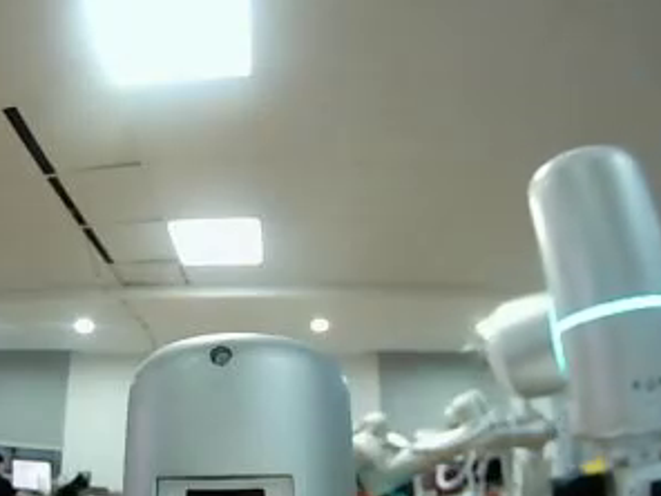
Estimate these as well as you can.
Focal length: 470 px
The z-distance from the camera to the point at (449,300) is 420.7 centimeters.
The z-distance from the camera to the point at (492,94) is 215.1 centimeters.
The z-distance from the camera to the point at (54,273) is 336.8 centimeters.
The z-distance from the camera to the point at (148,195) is 268.8 centimeters.
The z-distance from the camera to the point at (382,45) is 189.6 centimeters.
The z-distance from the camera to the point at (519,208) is 303.4 centimeters.
